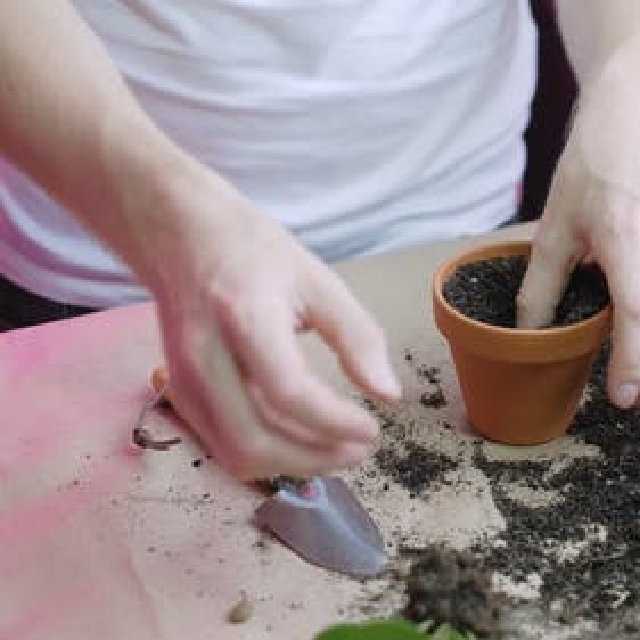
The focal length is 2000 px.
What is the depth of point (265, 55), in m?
1.34
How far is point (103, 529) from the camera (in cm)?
116.7
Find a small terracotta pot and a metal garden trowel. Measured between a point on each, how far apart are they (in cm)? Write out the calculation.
Small terracotta pot: pixel (518, 363), depth ≈ 117.4 cm
Metal garden trowel: pixel (308, 513), depth ≈ 115.7 cm
Gap in the image plane ≈ 14.8 cm
Depth gap = 117.4 - 115.7 = 1.7 cm
Straight-line distance = sqrt(gap in the image plane^2 + depth gap^2) = sqrt(14.8^2 + 1.7^2) = 14.9 cm
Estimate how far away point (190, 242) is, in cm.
104.1
